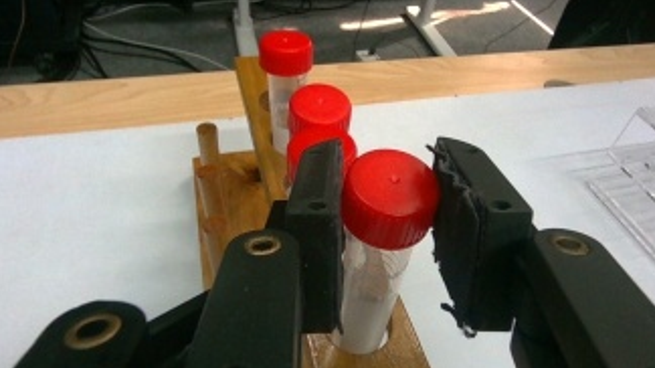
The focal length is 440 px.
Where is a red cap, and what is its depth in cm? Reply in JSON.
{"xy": [391, 193], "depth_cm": 8.7}
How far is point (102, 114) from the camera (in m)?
0.354
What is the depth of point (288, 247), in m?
0.069
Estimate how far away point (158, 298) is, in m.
0.228
